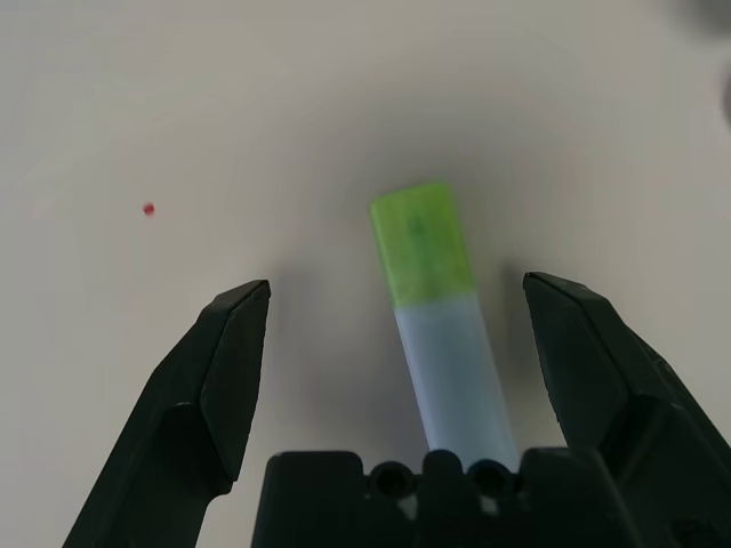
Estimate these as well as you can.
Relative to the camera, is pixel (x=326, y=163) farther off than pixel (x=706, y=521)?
Yep.
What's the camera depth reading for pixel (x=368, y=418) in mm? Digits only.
138
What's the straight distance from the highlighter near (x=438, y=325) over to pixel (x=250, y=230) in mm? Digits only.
69
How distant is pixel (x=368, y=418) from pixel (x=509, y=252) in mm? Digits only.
67
